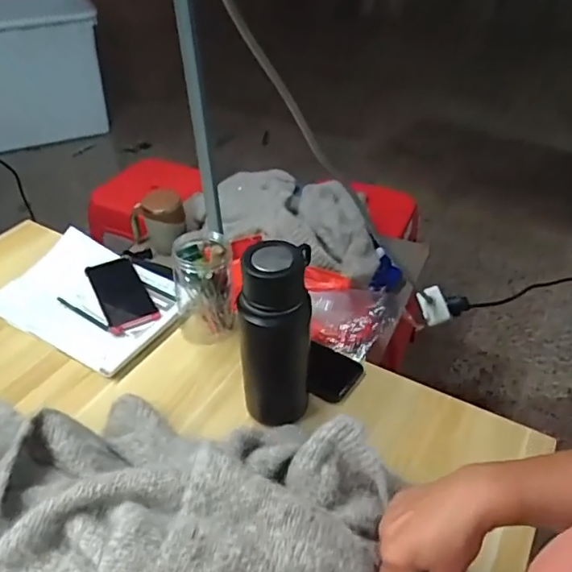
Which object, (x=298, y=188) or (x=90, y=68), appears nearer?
(x=298, y=188)

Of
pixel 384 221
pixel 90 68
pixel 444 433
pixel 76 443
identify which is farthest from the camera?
pixel 90 68

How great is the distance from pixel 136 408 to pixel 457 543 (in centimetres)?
42.3

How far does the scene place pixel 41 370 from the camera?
2.525ft

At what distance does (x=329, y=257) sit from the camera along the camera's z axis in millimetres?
1046

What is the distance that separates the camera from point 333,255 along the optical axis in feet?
3.442

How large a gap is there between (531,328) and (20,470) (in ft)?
5.222

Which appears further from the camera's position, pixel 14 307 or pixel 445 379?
pixel 445 379

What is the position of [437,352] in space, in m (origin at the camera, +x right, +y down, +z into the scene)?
(0.470, 0.206, 1.647)

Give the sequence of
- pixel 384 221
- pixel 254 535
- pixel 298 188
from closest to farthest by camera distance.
1. pixel 254 535
2. pixel 298 188
3. pixel 384 221

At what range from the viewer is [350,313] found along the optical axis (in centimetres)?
87.1

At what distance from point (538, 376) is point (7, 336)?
145.9 centimetres

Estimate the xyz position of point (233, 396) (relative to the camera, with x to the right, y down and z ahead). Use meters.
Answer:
(-0.071, 0.149, 0.713)

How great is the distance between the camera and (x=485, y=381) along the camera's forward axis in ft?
5.353

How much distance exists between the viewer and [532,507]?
0.394 metres

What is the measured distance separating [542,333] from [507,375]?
8.29 inches

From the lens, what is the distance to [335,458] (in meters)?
0.485

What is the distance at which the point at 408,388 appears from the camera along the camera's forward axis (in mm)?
723

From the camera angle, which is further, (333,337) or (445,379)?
(445,379)

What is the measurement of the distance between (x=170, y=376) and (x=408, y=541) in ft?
1.452

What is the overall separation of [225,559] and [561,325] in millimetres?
1666

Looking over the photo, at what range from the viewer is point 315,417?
0.690 metres

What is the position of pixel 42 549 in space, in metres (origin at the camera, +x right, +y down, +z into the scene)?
(-0.183, 0.198, 0.399)
